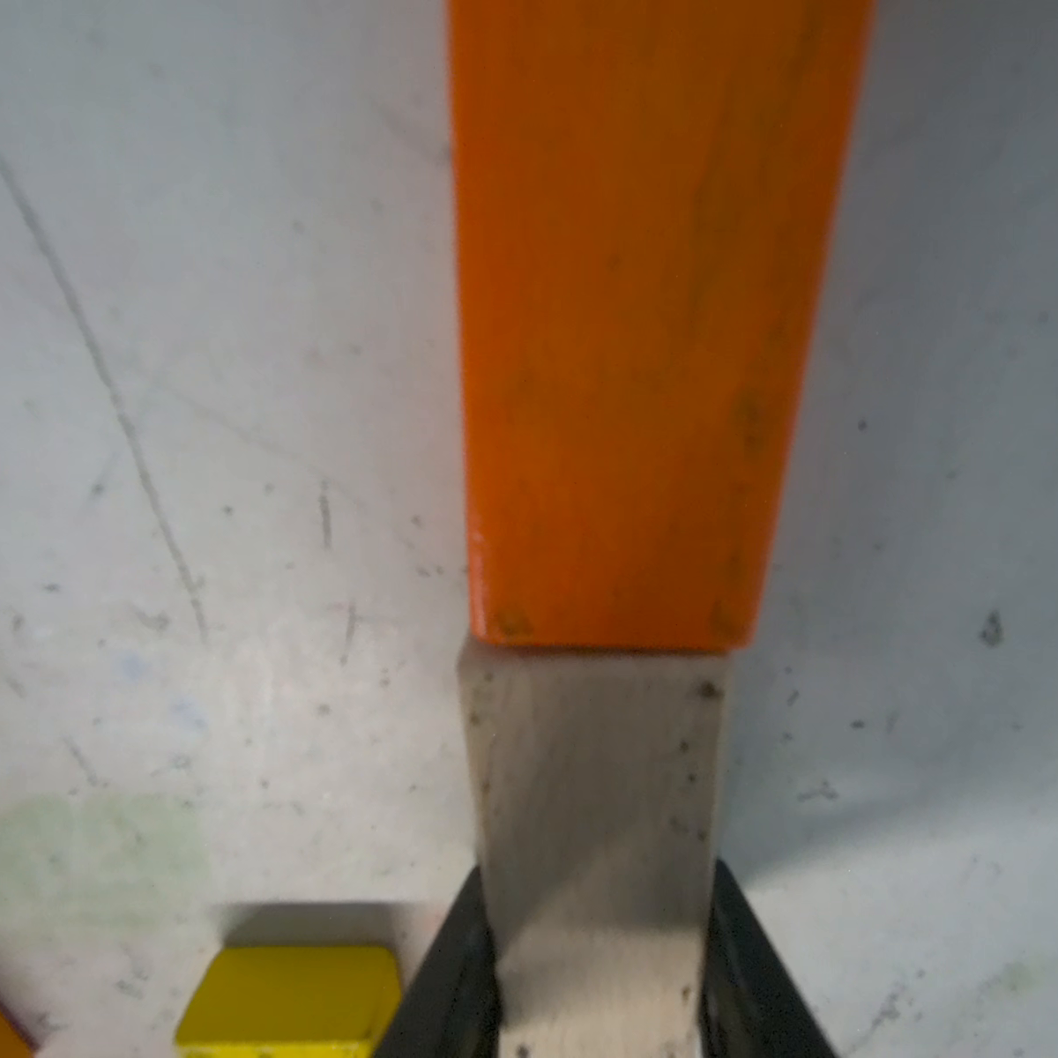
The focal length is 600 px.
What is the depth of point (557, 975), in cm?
8.0
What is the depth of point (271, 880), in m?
0.094
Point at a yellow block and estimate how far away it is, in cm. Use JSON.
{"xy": [289, 999], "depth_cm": 9.3}
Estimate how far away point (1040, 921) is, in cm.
10.1
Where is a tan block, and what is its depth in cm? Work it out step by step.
Position in the image: (599, 807)
Edges: (476, 847), (713, 863)
Apparent span = sqrt((713 - 476)^2 + (863 - 847)^2) = 238 px
Physical span: about 2.8 cm
Distance from the camera = focal length * physical span / apparent span = 600 * 2.8 / 238 = 7.1 cm
